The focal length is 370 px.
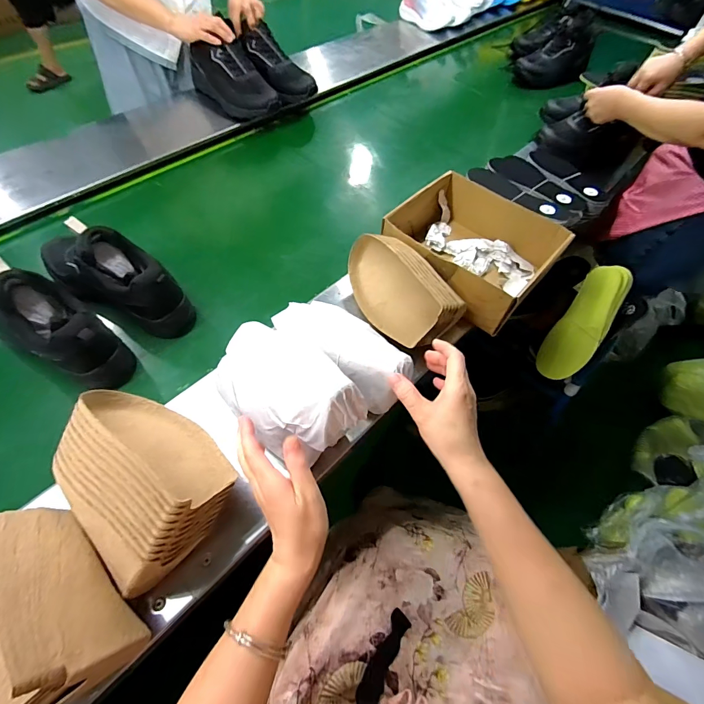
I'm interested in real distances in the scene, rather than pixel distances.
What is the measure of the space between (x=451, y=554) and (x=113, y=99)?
1.399 metres

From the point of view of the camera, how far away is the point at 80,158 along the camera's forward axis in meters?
1.028

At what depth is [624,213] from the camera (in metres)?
0.925

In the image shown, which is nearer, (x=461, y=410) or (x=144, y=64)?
(x=461, y=410)

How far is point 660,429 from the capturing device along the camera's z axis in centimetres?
114.7

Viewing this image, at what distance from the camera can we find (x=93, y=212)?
80.1cm

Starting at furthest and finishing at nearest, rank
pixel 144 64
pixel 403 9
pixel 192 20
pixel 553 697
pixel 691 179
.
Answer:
pixel 403 9 > pixel 144 64 > pixel 192 20 > pixel 691 179 > pixel 553 697

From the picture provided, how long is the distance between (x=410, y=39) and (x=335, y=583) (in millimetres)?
1779

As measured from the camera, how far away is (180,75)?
1043 millimetres

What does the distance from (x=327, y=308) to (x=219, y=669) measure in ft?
1.451

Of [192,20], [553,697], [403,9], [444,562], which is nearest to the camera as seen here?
[553,697]

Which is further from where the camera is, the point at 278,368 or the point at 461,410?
the point at 278,368

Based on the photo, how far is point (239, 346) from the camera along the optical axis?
1.708 feet

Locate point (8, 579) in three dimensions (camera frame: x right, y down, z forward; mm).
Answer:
(-314, 207, 340)

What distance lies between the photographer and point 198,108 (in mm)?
1117

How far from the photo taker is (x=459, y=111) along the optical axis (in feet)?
4.959

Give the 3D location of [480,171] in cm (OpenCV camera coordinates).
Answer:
(25.7, -36.0, 74.4)

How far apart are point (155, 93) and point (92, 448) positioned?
3.581 ft

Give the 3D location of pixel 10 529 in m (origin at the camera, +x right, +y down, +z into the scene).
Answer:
(-0.341, 0.177, 0.372)

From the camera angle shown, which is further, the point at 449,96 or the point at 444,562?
the point at 449,96

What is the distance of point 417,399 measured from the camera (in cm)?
38.7

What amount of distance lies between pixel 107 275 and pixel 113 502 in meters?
0.384

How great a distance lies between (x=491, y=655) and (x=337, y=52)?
1.622m
